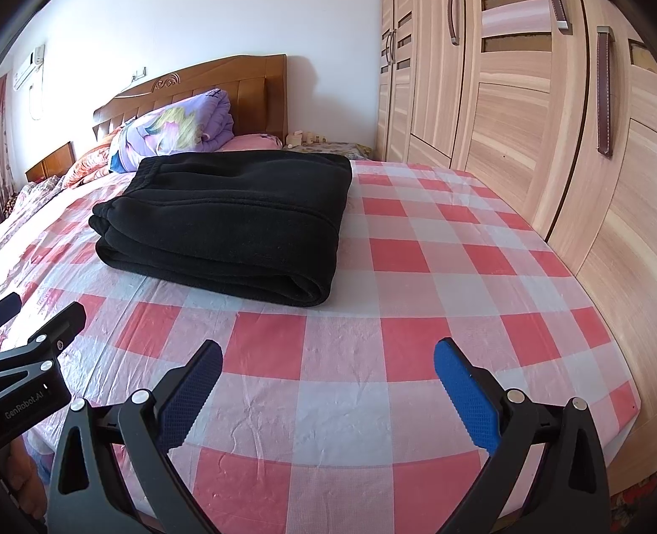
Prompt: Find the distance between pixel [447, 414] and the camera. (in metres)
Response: I'd estimate 0.136 m.

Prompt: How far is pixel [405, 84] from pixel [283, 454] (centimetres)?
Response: It comes to 127.7 cm.

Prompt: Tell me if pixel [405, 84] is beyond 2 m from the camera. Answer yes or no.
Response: no

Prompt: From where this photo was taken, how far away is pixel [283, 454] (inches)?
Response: Somewhere near 4.8 in.

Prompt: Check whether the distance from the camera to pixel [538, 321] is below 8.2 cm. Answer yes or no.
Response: no

